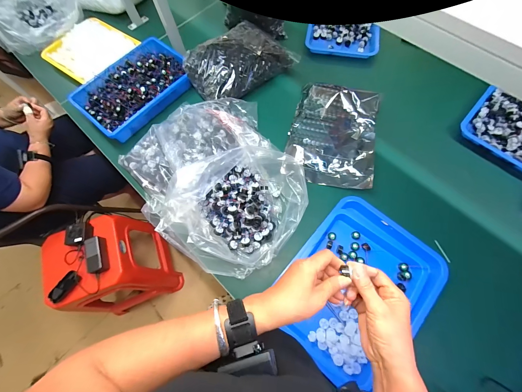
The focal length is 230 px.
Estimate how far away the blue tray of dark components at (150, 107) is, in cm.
77.7
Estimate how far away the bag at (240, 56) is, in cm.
75.6
